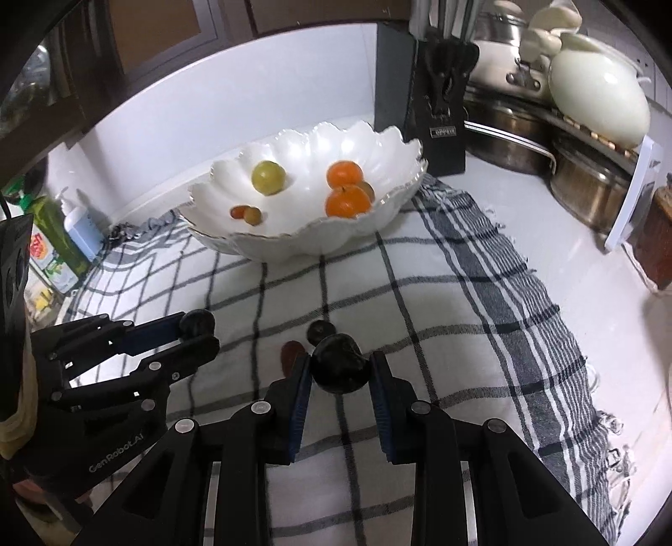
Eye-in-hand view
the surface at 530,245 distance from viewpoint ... 0.222 m
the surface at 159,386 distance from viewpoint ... 0.096 m
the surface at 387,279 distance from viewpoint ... 0.222 m
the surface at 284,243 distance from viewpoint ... 0.191 m
